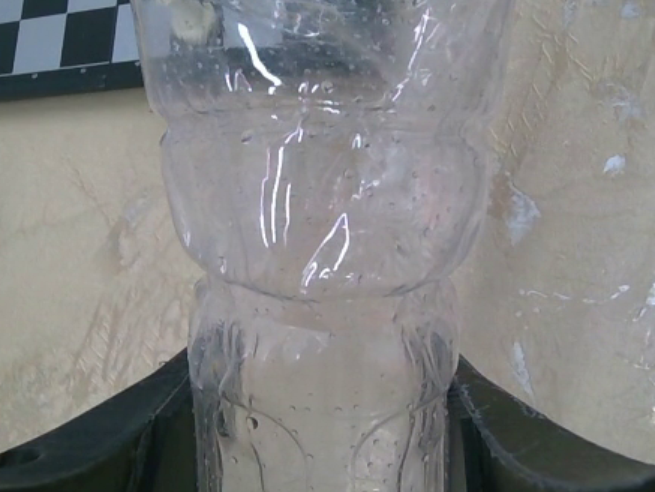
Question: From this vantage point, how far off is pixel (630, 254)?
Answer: 25.0 cm

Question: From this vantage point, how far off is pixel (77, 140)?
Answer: 36.3 cm

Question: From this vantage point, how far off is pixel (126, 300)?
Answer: 33.1 cm

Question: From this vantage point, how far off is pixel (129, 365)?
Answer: 32.3 cm

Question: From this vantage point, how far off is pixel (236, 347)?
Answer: 8.6 cm

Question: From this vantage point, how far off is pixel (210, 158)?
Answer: 8.2 cm

